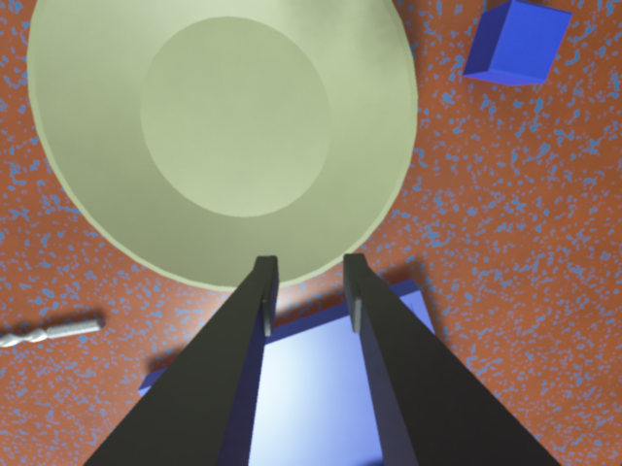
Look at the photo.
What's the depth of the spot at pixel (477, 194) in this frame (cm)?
18.3 centimetres
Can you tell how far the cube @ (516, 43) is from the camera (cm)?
13.2 centimetres
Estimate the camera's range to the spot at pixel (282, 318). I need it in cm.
21.3 centimetres
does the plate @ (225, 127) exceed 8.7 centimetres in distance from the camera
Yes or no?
yes
